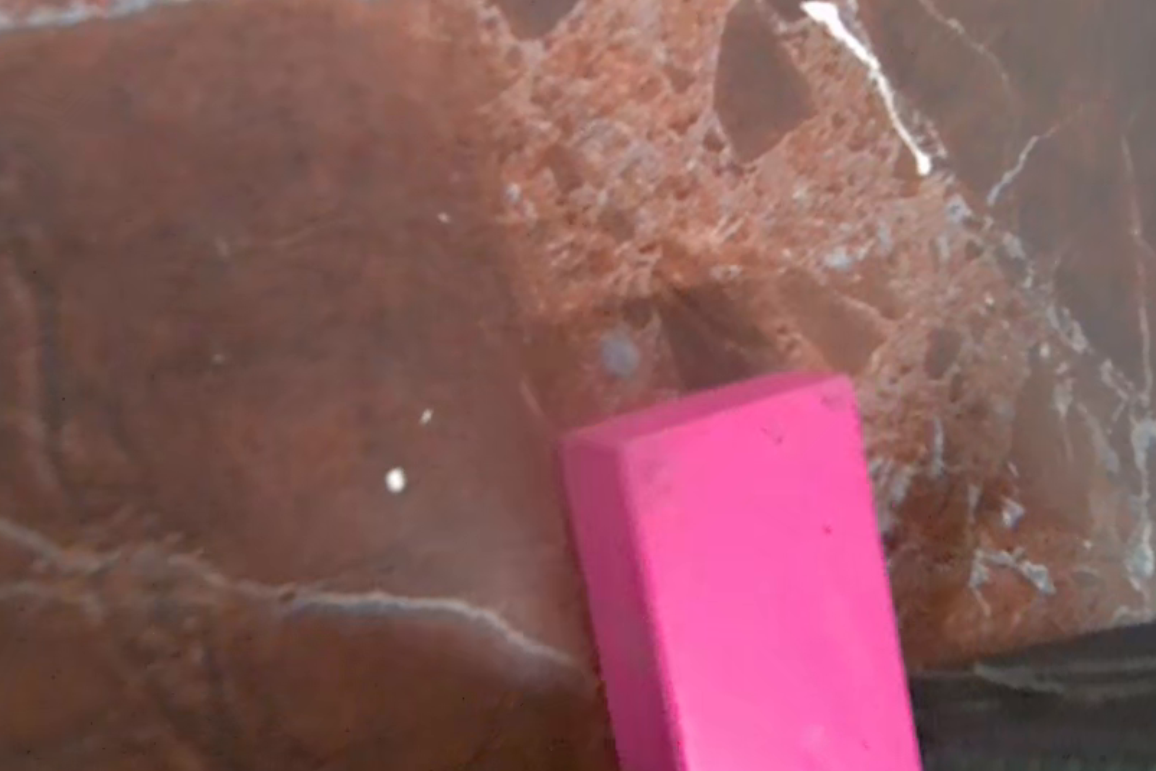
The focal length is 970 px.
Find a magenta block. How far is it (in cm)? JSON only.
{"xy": [717, 487], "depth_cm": 9.2}
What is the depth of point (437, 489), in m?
0.095
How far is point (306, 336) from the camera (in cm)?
9.0
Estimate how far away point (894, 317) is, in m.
0.124
